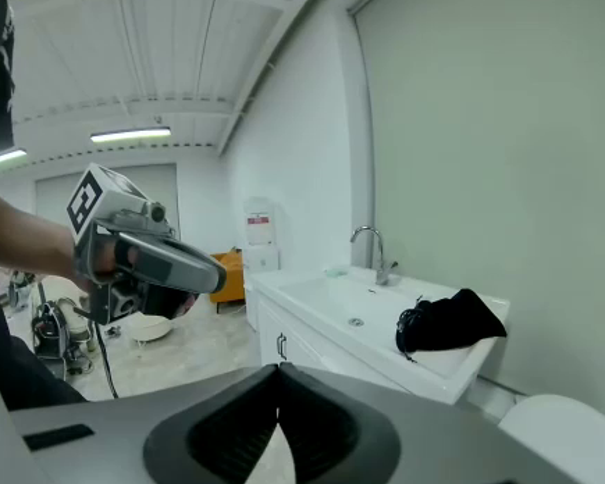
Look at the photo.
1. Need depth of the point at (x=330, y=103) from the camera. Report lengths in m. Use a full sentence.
The point at (x=330, y=103) appears at a camera distance of 1.14 meters.
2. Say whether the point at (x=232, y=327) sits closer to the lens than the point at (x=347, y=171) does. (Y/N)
N
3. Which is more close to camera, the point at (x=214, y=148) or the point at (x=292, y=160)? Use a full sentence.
In this photo, of the point at (x=214, y=148) and the point at (x=292, y=160), the one closer to the camera is the point at (x=292, y=160).
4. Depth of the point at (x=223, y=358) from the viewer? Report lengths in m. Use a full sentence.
From the lens, the point at (x=223, y=358) is about 1.42 meters away.
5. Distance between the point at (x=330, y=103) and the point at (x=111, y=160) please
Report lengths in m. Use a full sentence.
The Euclidean distance from the point at (x=330, y=103) to the point at (x=111, y=160) measures 4.44 meters.
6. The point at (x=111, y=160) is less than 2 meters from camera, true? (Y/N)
N
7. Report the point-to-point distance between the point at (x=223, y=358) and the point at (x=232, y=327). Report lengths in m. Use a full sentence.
The point at (x=223, y=358) and the point at (x=232, y=327) are 0.48 meters apart.
